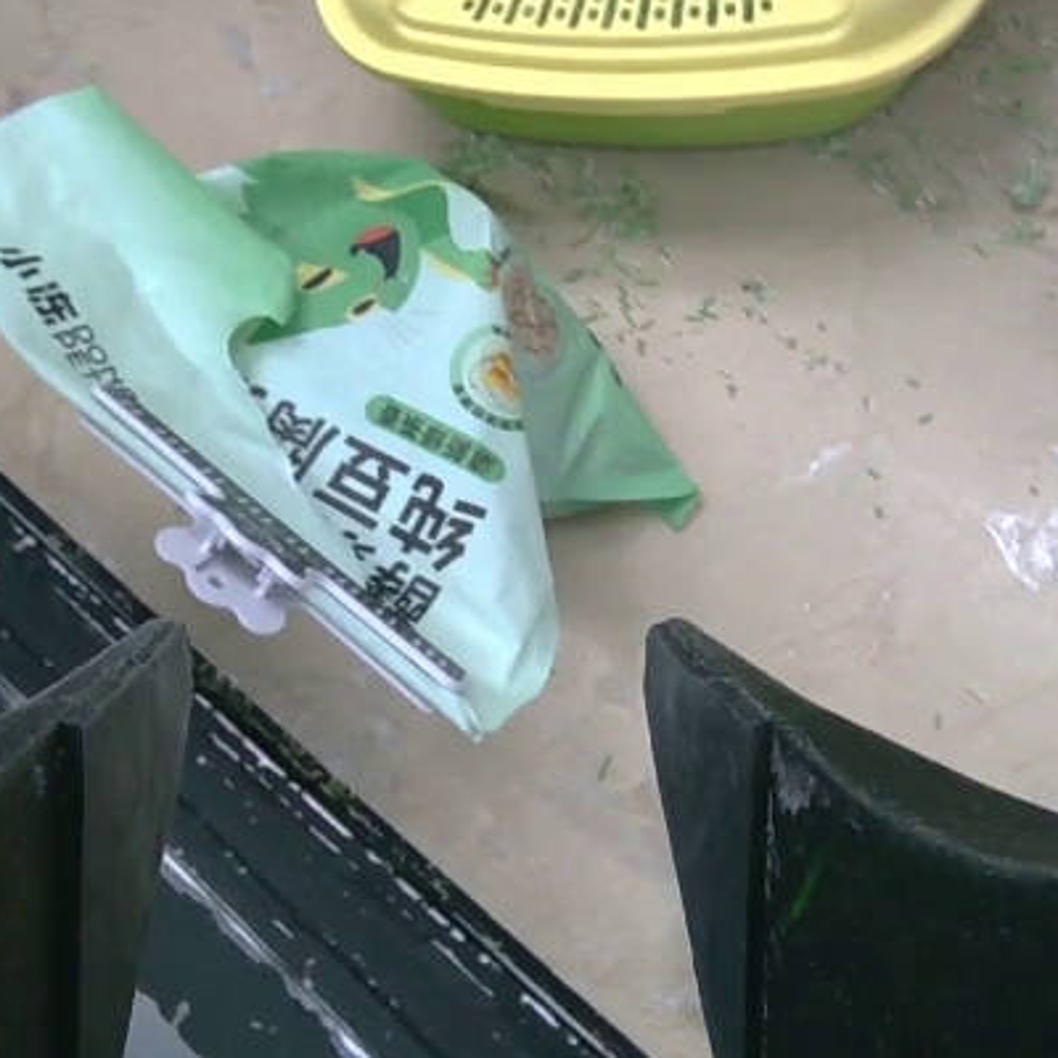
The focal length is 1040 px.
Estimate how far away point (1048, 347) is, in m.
0.42
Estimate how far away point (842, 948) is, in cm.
8.2
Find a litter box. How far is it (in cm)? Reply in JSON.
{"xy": [569, 14], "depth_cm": 40.6}
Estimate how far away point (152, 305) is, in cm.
36.6
